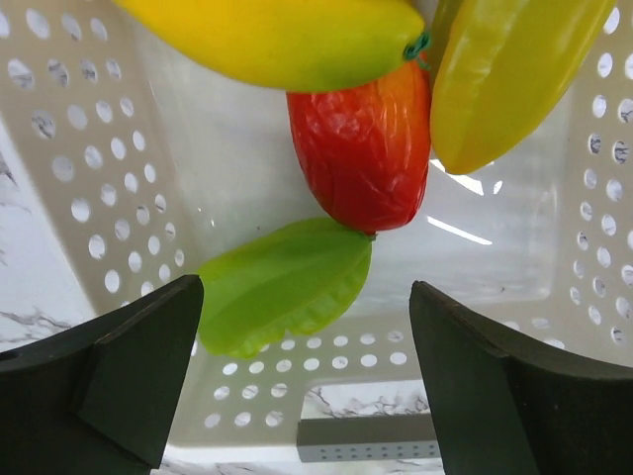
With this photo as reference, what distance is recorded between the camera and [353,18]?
9.4 cm

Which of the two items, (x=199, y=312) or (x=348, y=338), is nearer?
(x=199, y=312)

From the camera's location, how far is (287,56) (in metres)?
0.10

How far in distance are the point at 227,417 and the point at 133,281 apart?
0.248ft

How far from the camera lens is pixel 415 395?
0.835 feet

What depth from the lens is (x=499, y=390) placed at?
0.244 ft

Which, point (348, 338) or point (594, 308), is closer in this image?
point (594, 308)

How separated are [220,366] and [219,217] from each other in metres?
0.08

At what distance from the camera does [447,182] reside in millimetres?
192

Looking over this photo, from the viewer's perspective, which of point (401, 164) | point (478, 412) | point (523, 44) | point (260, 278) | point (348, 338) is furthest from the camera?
point (348, 338)

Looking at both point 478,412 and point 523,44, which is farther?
point 523,44

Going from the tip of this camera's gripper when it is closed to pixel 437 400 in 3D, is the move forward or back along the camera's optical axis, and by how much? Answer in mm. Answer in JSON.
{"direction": "back", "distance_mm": 35}

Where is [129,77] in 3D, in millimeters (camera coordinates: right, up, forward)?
(-86, 75, 174)

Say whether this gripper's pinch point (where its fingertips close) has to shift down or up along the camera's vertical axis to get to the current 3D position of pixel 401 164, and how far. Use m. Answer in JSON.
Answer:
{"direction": "up", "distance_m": 0.047}

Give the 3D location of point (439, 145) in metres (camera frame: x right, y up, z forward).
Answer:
(0.047, 0.037, 0.150)

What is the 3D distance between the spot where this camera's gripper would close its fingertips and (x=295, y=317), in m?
0.04

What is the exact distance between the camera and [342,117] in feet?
0.44

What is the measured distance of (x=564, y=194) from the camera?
189mm

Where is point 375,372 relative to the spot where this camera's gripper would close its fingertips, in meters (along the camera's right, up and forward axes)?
(0.034, -0.045, 0.039)

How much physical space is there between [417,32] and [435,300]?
0.07 metres

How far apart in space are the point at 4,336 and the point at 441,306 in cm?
29.9

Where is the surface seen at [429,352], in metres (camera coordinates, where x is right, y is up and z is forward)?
(0.035, -0.035, 0.122)

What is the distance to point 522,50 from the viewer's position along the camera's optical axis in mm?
119

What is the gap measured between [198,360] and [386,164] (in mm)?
144

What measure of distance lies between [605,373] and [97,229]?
0.523 feet

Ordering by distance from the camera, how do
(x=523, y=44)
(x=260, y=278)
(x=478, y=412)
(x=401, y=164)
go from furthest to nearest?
(x=260, y=278), (x=401, y=164), (x=523, y=44), (x=478, y=412)

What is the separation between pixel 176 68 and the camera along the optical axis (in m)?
0.18
